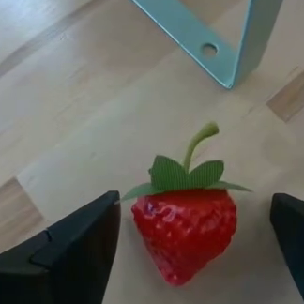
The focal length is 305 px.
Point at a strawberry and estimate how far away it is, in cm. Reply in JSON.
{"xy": [185, 226], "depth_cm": 8.3}
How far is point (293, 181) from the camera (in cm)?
11.1
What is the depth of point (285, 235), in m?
0.10
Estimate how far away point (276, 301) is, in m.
0.10
